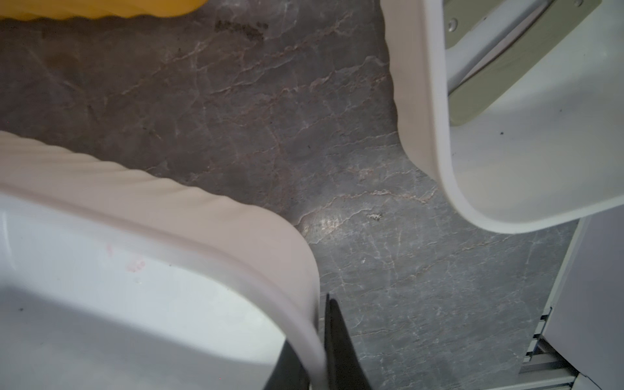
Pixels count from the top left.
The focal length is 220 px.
Input: nearer the camera? point (418, 243) or point (519, 58)
Output: point (519, 58)
Input: Estimate depth: point (100, 261). In inches, please. Roughly is fine. Number only.
Output: 6
Input: Estimate the distance between the camera and point (495, 81). In inches, please. Roughly is fine. Number only.
Output: 5
